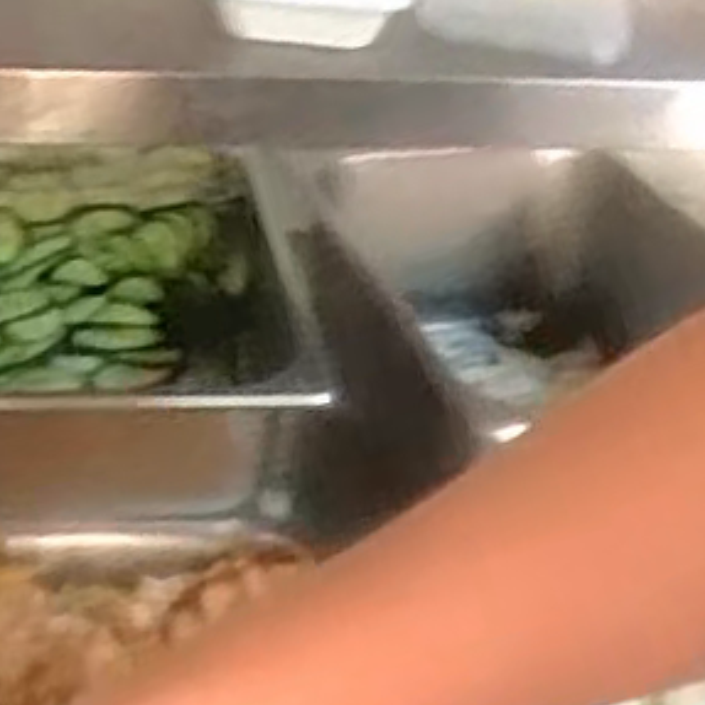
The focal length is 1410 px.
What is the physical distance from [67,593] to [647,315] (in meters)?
0.542

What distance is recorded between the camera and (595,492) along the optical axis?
41.2 centimetres

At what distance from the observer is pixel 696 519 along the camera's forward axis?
0.404 m

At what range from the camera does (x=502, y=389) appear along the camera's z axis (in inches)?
39.07

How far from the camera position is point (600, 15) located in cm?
78.8

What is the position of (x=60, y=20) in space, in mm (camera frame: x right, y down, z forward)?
(-158, -179, 741)

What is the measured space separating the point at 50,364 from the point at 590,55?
375 mm

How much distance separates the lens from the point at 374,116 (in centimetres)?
72.9

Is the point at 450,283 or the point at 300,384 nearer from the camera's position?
the point at 300,384

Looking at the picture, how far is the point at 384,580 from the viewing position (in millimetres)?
419

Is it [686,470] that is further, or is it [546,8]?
[546,8]

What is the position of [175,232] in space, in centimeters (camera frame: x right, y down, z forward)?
(-11.9, -8.1, 94.3)

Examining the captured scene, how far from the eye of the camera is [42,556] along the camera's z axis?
0.756m

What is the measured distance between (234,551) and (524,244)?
1.213 ft

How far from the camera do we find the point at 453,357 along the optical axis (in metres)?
1.065

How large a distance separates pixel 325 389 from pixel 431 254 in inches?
11.89

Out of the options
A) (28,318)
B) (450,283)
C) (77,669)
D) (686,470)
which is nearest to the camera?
(686,470)

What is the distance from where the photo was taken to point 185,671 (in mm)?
413

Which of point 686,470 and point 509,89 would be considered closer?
point 686,470

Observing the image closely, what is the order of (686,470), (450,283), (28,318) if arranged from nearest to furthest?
1. (686,470)
2. (28,318)
3. (450,283)

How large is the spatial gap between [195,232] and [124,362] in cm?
11.4

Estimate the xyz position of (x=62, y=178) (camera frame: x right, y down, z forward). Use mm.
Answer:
(-193, -116, 926)

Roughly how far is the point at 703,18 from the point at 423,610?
20.84 inches
